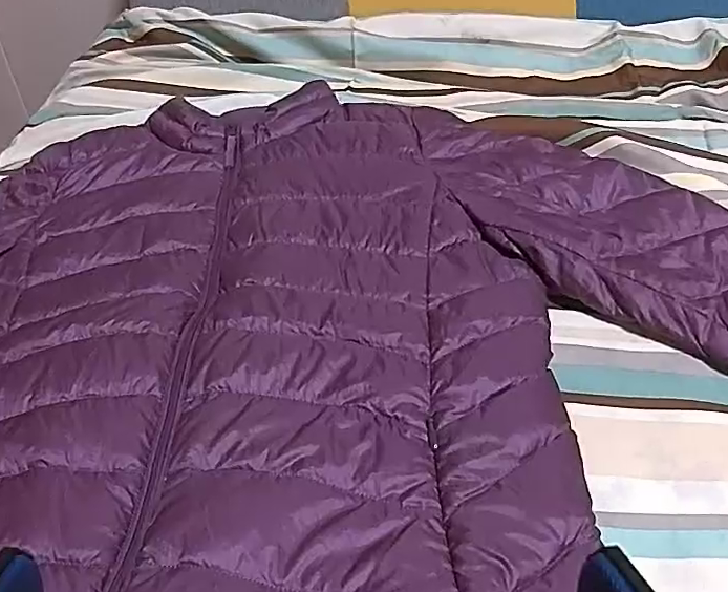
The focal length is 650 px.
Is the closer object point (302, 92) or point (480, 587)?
point (480, 587)

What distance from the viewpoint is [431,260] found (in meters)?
0.435

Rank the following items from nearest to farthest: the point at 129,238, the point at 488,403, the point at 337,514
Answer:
the point at 337,514 → the point at 488,403 → the point at 129,238

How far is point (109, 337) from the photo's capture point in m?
0.379

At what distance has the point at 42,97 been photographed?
1.475 m

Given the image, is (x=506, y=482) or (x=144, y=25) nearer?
(x=506, y=482)

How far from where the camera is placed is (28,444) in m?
0.308

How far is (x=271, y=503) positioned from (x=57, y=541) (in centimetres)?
10.4

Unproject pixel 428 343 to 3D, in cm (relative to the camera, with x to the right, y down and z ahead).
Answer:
(3.7, 2.7, 37.1)

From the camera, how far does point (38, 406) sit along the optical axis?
33.2cm

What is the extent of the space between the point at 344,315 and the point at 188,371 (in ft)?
0.323

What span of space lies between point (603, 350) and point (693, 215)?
5.98 inches

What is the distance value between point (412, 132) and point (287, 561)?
38.7 centimetres

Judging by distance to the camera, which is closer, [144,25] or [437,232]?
[437,232]

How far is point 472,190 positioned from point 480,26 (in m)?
0.622

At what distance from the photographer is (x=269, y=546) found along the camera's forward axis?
265mm

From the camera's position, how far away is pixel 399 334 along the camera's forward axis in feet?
1.232

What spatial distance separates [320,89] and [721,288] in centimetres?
40.2

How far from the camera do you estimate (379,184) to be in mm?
499

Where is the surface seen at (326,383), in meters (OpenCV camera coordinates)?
(-0.020, 0.047, 0.345)

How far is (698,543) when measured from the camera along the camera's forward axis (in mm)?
274

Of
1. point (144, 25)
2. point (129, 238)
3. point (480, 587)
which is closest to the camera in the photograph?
point (480, 587)

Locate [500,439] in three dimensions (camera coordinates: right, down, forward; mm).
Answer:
(70, 71, 317)
